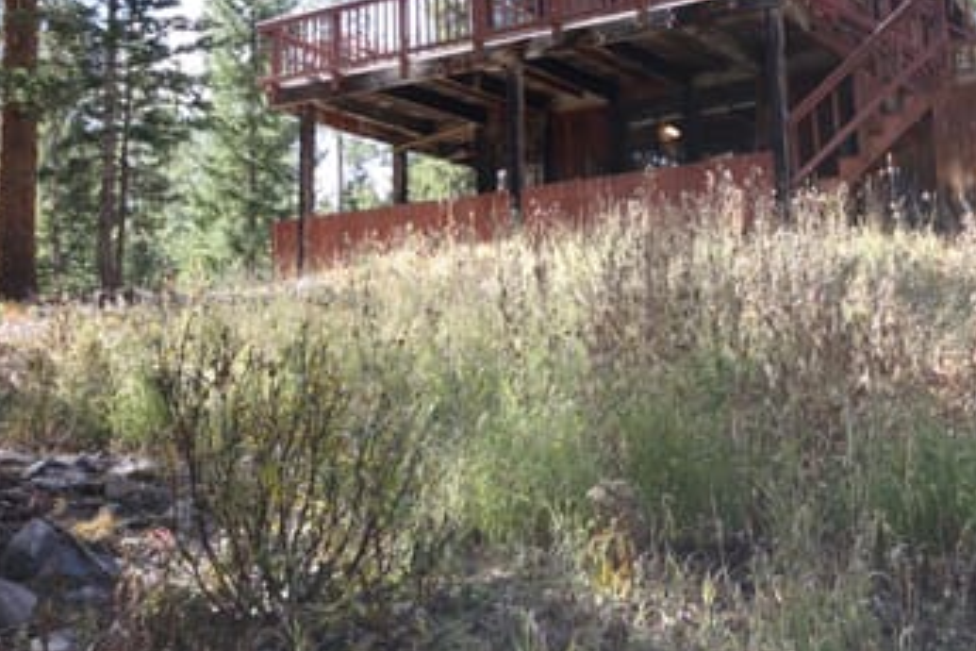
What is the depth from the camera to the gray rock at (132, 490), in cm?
397.9
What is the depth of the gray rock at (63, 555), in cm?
306.4
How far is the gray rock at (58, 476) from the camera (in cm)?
417.4
